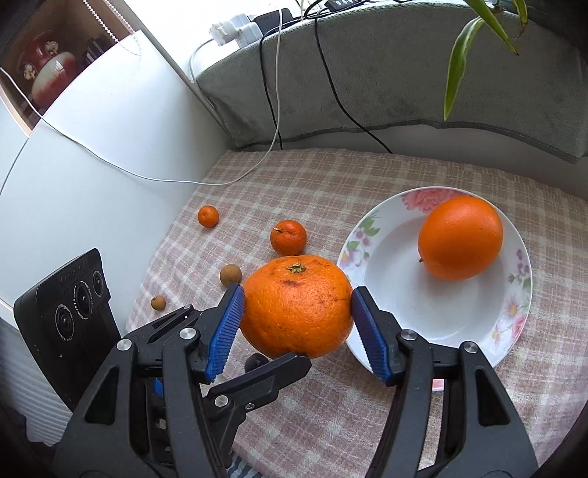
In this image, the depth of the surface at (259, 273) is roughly 134mm.
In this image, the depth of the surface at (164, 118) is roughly 371mm.
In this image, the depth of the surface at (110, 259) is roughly 339mm.
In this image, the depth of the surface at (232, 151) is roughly 489mm.
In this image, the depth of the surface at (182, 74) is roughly 356mm.
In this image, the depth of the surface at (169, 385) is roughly 47mm.
